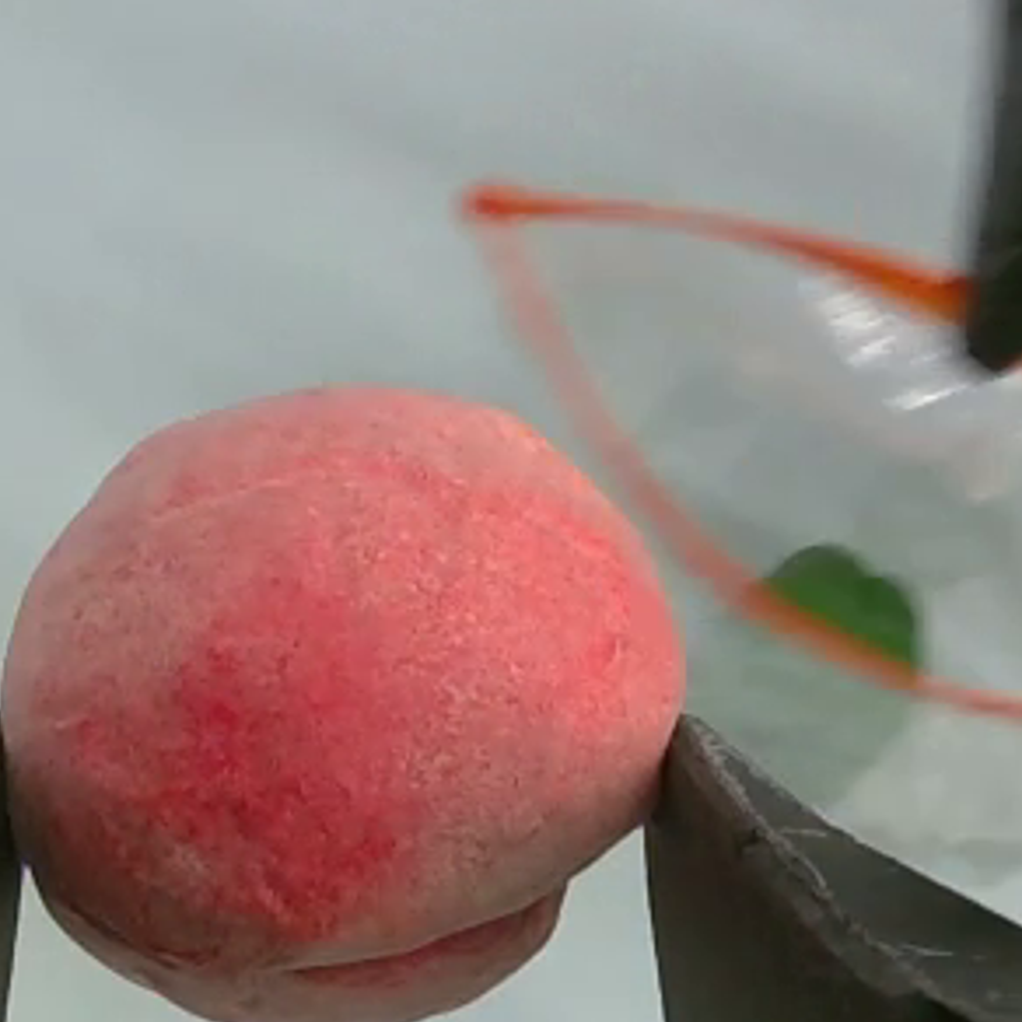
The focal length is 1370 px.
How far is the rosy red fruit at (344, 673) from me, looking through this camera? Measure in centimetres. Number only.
11.7
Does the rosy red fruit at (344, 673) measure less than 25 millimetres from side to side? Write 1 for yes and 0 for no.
0
